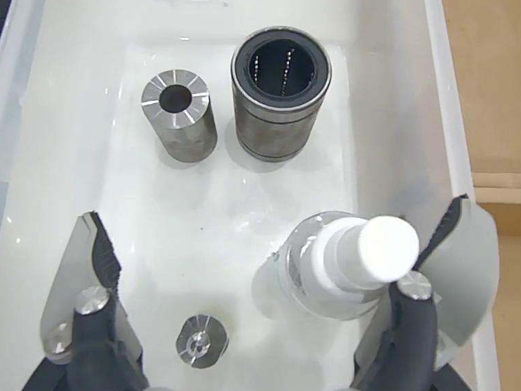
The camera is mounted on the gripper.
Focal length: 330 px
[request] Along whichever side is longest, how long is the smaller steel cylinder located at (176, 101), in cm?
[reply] 5.7 centimeters
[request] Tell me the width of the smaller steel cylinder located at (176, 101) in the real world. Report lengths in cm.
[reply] 3.6 centimeters
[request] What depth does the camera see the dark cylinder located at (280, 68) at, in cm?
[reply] 18.8 centimeters
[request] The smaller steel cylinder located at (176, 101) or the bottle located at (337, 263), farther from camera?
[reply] the smaller steel cylinder
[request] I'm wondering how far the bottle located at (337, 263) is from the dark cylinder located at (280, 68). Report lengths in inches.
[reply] 5.4 inches
